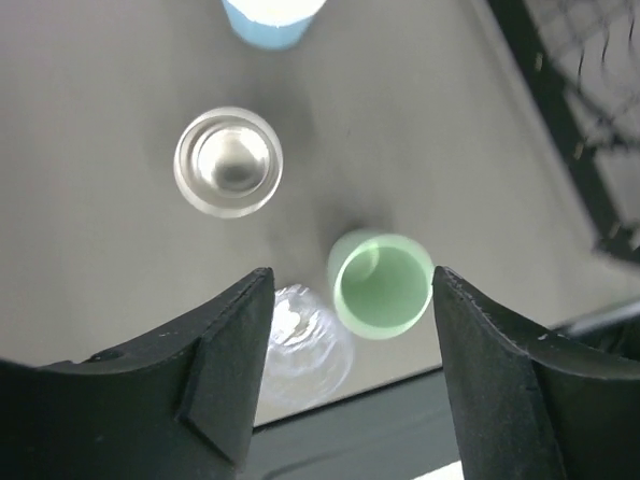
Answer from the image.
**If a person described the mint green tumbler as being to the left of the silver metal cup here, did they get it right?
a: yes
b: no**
b

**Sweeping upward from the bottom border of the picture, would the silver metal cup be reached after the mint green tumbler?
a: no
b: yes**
b

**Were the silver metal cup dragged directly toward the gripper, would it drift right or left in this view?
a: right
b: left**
a

